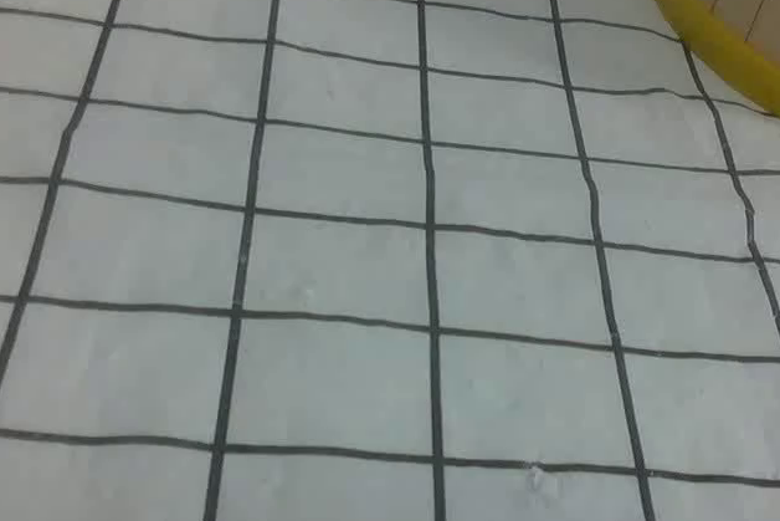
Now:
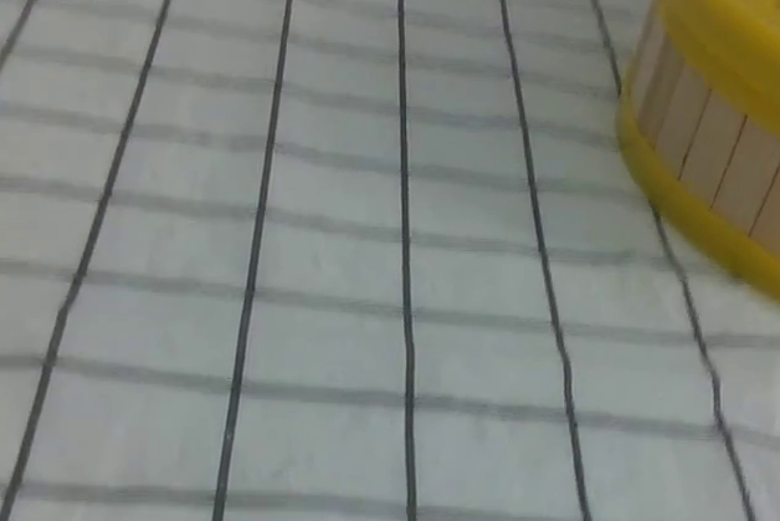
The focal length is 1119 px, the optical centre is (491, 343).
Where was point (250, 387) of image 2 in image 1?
[264, 210]
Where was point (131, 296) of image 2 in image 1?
[137, 121]
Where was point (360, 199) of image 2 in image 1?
[375, 31]
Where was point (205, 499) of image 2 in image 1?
[221, 313]
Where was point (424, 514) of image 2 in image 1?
[447, 331]
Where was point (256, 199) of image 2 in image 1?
[265, 32]
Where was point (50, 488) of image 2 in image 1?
[59, 302]
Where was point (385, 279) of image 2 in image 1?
[403, 107]
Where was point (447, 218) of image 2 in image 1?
[467, 49]
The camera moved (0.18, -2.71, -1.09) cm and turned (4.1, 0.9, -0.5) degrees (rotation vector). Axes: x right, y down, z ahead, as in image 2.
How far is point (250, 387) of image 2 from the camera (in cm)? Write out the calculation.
Match in image 1: (264, 210)
Lens distortion: small
Without the rotation = (264, 210) rotated by (-4.1, -0.9, 0.5) degrees = (248, 288)
Disparity in y = 288 - 387 = -99 px
Pixels from centre = 288 - 343 = -55 px
Depth = (focal length * move down - pixels from centre * move ahead) / disparity = (1119 * (-2.71) - (-55) * (-1.09)) / (-99) = (-3032.49 - 59.95) / (-99) = -3092.44 / (-99) = 31.2 cm
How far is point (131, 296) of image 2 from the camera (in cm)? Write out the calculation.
Match in image 1: (137, 121)
Lens distortion: small
Without the rotation = (137, 121) rotated by (-4.1, -0.9, 0.5) degrees = (123, 199)
Disparity in y = 199 - 296 = -97 px
Pixels from centre = 199 - 343 = -144 px
Depth = (focal length * move down - pixels from centre * move ahead) / disparity = (1119 * (-2.71) - (-144) * (-1.09)) / (-97) = (-3032.49 - 156.96) / (-97) = -3189.45 / (-97) = 32.9 cm
